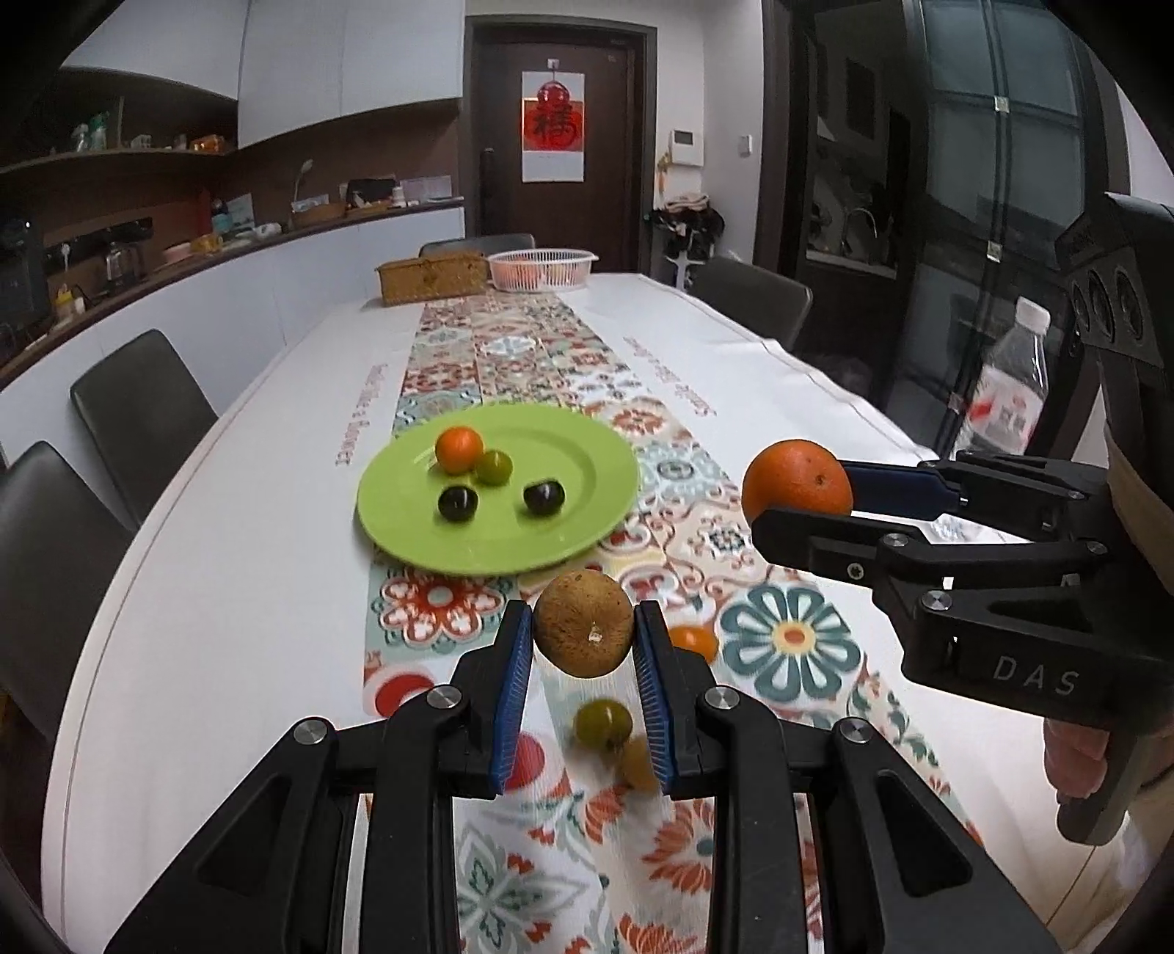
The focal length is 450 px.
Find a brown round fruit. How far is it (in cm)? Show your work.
Pixel: (584, 635)
Opposite edges: (583, 569), (583, 679)
Size in the image = 679 - 569 = 110 px
Actual size ≈ 2.8 cm
Distance from the camera = focal length * actual size / size in the image = 450 * 2.8 / 110 = 11.5 cm
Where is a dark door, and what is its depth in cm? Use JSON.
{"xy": [614, 147], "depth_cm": 187.0}
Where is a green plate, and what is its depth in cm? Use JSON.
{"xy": [588, 536], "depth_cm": 28.3}
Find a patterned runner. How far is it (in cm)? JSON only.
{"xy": [514, 346], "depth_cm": 63.3}
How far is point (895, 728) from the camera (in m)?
0.182
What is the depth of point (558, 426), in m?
0.401
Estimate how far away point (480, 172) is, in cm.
180.3
